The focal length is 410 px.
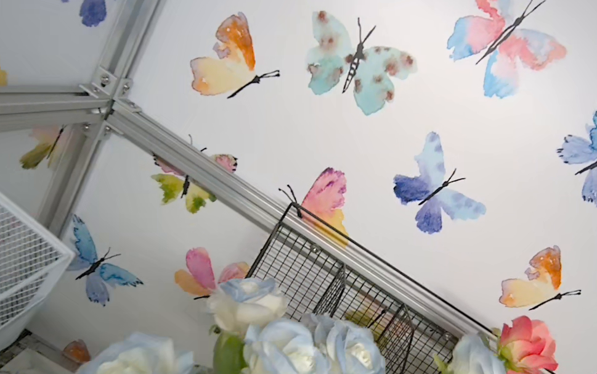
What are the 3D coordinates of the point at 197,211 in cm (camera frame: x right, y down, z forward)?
(-14.8, 3.7, 62.7)

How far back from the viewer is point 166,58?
589 millimetres

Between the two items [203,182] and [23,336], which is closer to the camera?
[203,182]

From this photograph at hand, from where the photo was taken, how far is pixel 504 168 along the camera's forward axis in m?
0.581

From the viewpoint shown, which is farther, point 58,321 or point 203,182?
point 58,321

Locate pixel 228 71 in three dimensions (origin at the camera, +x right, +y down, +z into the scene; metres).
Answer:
(-0.092, -0.142, 0.586)

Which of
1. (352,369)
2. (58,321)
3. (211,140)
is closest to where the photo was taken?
(352,369)

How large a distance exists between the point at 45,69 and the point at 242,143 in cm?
24.2

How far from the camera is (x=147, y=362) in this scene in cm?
24.8

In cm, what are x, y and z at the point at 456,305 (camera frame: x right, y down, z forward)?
(25.2, 17.7, 62.8)

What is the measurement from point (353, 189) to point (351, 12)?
0.716 feet

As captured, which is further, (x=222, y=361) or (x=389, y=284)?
(x=389, y=284)

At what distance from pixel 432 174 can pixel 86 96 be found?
47.7 centimetres

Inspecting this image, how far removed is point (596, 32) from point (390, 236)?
14.22 inches

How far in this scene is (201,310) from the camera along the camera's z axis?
2.147 ft

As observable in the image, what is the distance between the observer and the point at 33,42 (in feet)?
1.597

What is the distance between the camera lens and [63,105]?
523mm

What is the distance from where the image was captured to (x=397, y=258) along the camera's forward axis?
620mm

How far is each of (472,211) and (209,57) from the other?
0.422 m

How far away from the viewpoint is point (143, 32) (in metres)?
0.575

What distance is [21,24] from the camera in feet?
1.525

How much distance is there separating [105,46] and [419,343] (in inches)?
23.61

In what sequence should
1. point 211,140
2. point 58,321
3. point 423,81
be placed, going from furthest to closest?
point 58,321
point 211,140
point 423,81
